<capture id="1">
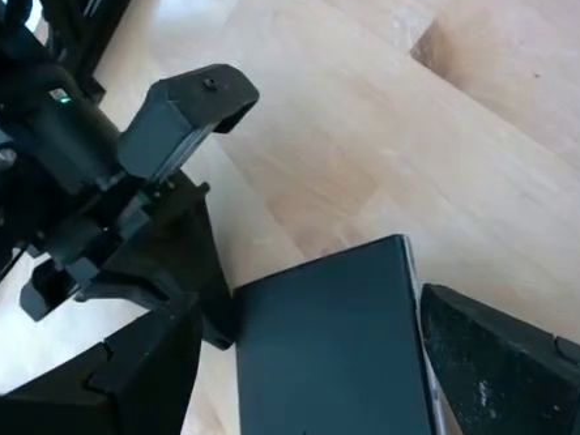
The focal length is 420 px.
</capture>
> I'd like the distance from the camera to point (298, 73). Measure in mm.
211 millimetres.
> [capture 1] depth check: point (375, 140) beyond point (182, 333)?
Yep.
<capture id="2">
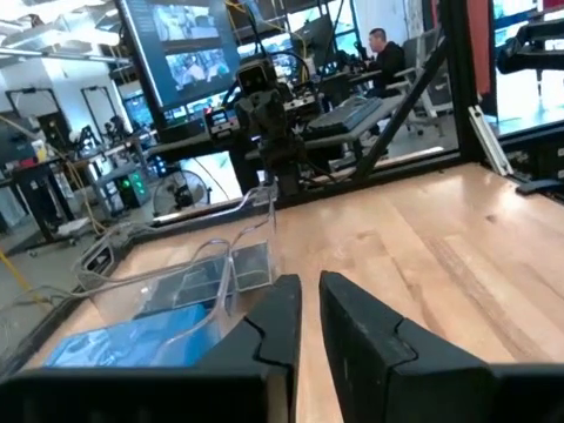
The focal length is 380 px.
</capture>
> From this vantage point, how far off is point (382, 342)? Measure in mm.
65 millimetres.
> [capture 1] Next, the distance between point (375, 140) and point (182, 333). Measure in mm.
120 millimetres.
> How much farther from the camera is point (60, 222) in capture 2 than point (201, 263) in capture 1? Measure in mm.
4216 millimetres.
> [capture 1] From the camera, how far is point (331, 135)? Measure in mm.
193 millimetres.
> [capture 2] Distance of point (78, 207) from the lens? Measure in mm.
4537 millimetres.
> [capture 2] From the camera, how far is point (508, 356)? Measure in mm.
301 millimetres.
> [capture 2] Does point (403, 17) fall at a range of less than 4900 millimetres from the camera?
Yep.
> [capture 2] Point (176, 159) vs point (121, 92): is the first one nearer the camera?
Yep.
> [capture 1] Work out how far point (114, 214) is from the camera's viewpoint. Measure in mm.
172 millimetres.
